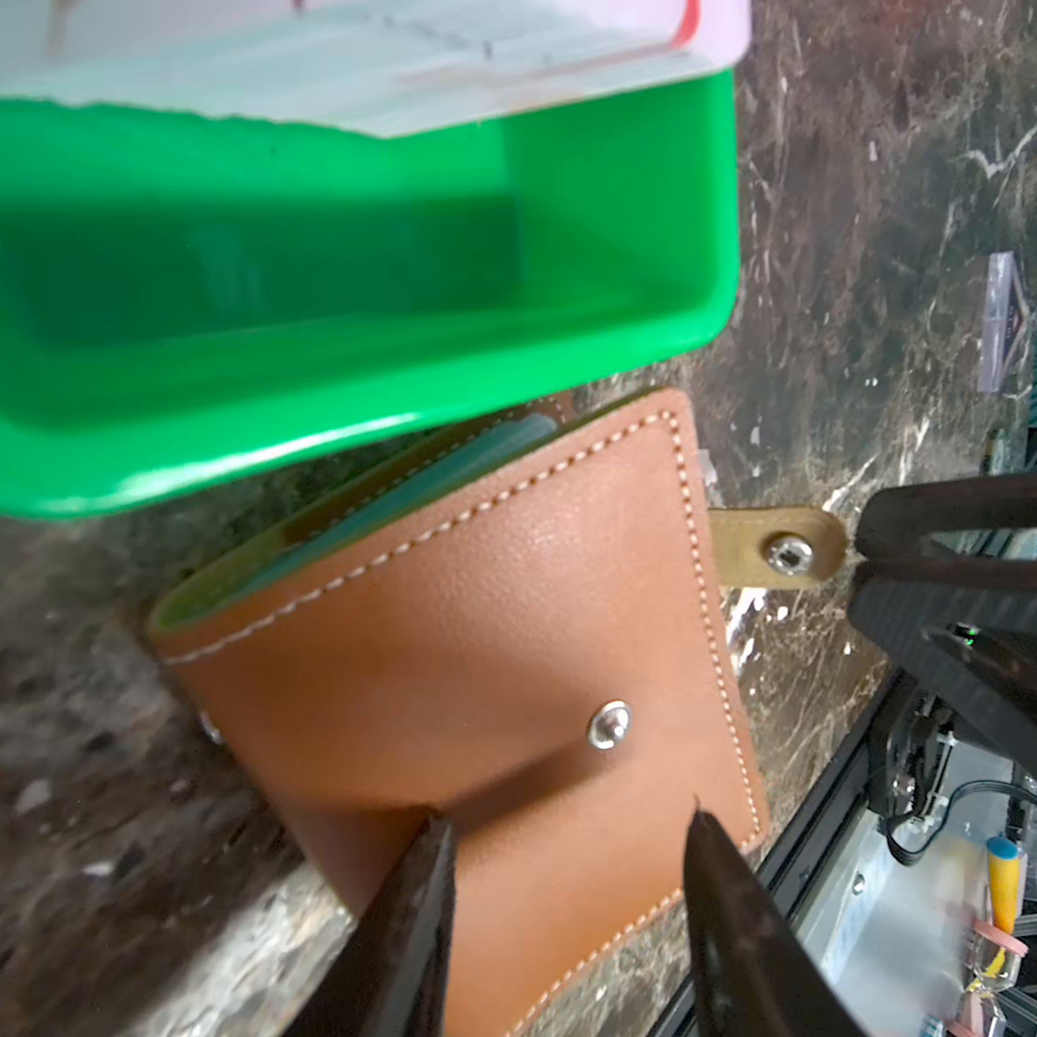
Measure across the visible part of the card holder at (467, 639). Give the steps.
True span ≈ 9.9 cm
Opposite edges: (300, 847), (734, 511)
Apparent span = √((734 - 300)² + (847 - 511)²) = 549 px
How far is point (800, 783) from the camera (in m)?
0.246
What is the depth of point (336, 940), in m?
0.106
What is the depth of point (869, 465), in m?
0.250
